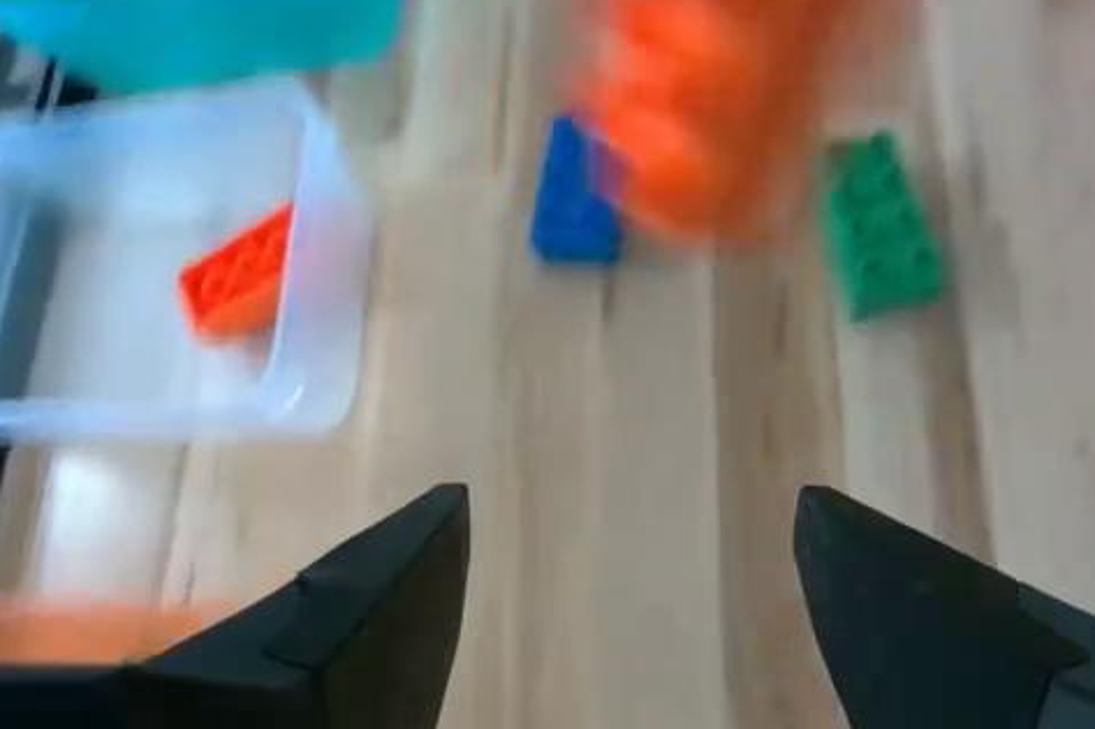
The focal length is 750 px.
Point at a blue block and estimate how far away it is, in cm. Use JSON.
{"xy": [575, 223], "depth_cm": 28.3}
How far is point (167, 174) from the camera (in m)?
0.33
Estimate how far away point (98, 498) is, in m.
0.32
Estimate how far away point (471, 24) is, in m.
0.35
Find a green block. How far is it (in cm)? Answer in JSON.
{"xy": [883, 246], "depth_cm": 25.4}
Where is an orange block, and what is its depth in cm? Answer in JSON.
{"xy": [230, 283], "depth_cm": 30.9}
